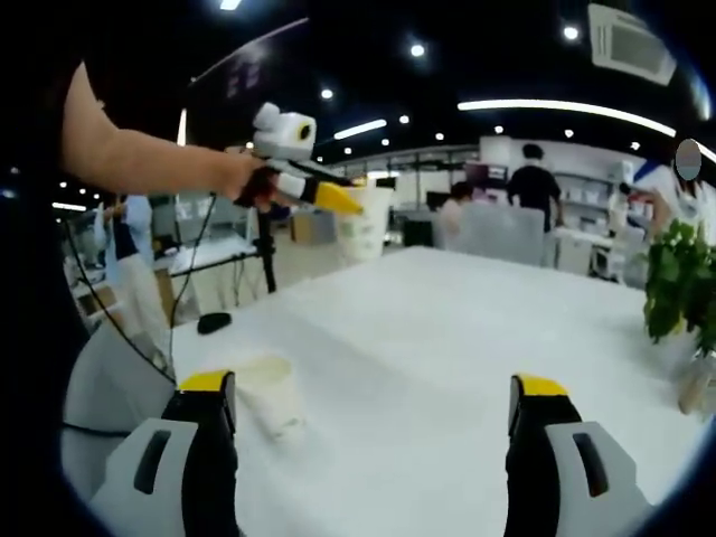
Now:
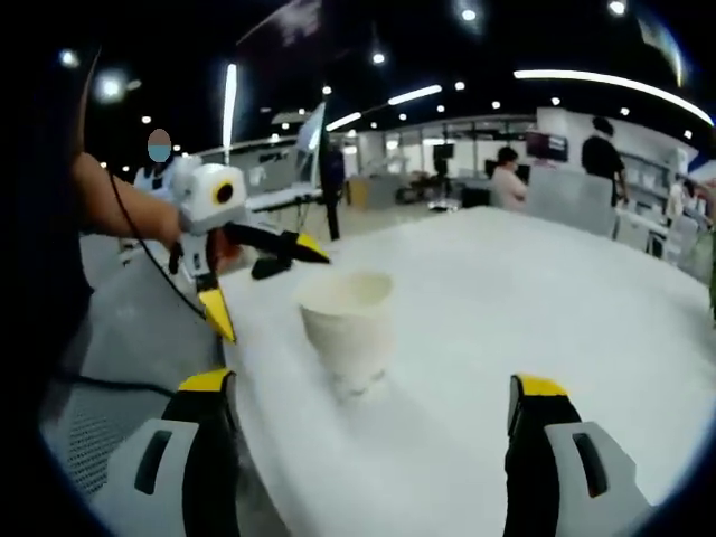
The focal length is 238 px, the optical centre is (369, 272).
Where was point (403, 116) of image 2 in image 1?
[348, 150]
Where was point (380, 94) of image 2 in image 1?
[327, 129]
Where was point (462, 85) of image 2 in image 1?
[407, 119]
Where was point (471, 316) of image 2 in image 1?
[379, 367]
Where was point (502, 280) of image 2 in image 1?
[416, 329]
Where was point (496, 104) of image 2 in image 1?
[439, 136]
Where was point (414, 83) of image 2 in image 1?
[360, 118]
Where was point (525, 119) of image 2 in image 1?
[468, 148]
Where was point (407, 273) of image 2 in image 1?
[329, 328]
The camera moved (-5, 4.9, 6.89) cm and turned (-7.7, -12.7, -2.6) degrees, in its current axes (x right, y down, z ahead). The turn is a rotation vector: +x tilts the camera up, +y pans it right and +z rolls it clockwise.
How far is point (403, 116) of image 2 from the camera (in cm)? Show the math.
In image 1: (348, 150)
Lens distortion: too large to triangulate
Depth ≈ 487.1 cm
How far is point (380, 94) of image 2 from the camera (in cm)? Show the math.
In image 1: (327, 129)
Lens distortion: too large to triangulate
Depth ≈ 399.0 cm
